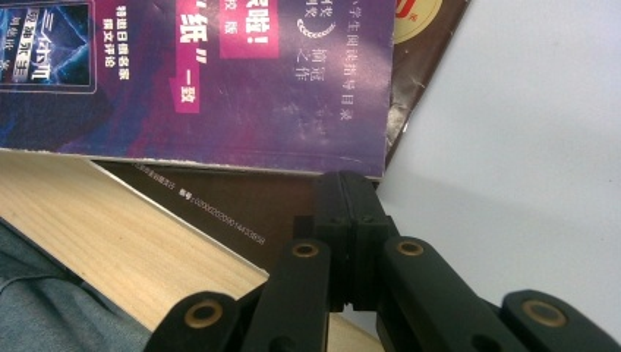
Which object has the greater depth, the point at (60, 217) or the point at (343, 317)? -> the point at (60, 217)
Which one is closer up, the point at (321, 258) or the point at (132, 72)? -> the point at (321, 258)
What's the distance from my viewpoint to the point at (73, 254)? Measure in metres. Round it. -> 0.15 meters
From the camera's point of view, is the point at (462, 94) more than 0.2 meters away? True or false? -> false
